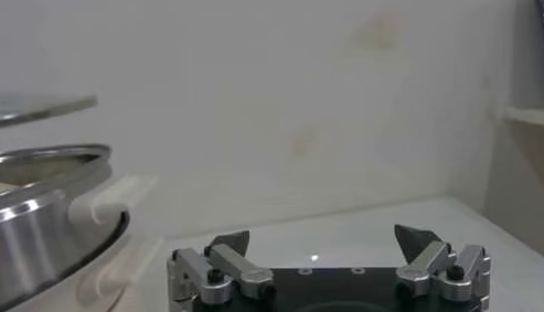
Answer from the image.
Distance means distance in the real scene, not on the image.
Input: What's the as-the-crow-flies distance from the spot at pixel (41, 286) to the spot at pixel (319, 211)? Answer in a sentence.
Output: Measured point to point, the spot at pixel (41, 286) and the spot at pixel (319, 211) are 49.2 centimetres apart.
Input: depth from camera for the spot at pixel (41, 286)
Answer in a sentence.
Output: Measured from the camera, the spot at pixel (41, 286) is 26.9 centimetres away.
Input: Judging from the image, how far is the spot at pixel (543, 34) from the spot at pixel (444, 224)? Answer in a sentence.
Output: Measured in 3D, the distance from the spot at pixel (543, 34) to the spot at pixel (444, 224) is 38.4 centimetres.
